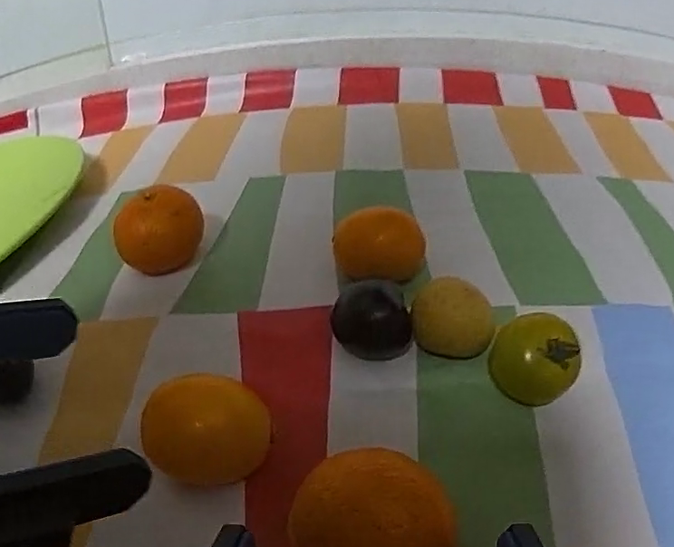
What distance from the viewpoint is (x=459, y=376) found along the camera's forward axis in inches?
7.11

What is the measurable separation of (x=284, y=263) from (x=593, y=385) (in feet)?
0.440

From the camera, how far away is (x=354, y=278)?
0.714ft

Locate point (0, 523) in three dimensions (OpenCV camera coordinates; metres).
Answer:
(-0.070, 0.046, 0.090)

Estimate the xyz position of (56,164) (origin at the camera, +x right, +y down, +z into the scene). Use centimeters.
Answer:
(-17.8, -7.7, 32.3)

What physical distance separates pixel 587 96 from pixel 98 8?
386mm

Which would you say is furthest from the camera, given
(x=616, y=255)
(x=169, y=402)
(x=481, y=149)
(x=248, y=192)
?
(x=481, y=149)

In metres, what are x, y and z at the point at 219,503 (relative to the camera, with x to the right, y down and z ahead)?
(-0.035, 0.065, 0.148)

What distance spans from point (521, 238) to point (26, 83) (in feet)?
1.374

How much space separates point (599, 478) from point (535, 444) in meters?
0.023

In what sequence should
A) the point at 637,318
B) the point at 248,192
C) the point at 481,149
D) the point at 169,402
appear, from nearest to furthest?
the point at 169,402, the point at 637,318, the point at 248,192, the point at 481,149

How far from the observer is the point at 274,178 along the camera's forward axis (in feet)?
0.996

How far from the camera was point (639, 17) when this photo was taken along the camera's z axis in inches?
14.97

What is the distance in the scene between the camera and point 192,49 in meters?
0.411

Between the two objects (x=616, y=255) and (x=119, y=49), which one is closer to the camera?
(x=616, y=255)

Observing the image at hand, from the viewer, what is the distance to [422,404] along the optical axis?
0.172 m

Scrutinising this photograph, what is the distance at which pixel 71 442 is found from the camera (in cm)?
16.8

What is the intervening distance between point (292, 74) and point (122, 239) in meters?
0.230

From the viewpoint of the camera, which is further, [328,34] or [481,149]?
[328,34]

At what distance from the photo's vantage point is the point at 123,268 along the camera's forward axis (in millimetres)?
247

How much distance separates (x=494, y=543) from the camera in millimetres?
131

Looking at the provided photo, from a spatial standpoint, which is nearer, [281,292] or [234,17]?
[281,292]

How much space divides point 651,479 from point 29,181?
0.372 meters
